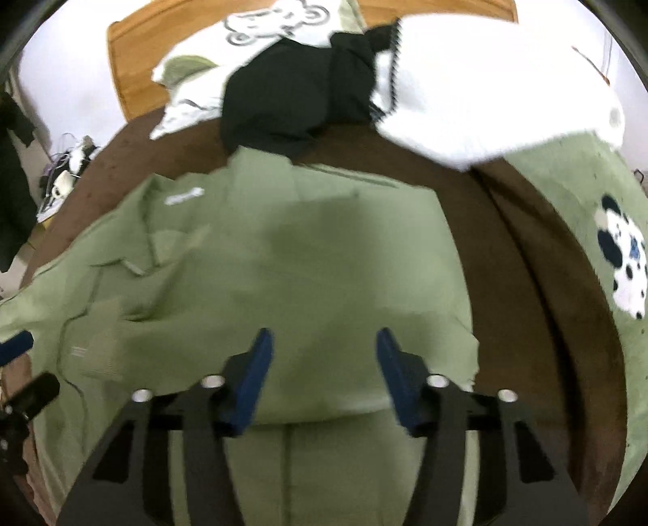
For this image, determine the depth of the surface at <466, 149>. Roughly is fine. Estimated at 26 centimetres.
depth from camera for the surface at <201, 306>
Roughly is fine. Looks like 20 centimetres.
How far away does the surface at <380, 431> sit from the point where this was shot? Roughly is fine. Close to 14 centimetres.
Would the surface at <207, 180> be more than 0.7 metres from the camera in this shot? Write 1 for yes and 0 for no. 0
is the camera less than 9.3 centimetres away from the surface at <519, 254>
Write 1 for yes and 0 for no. 0
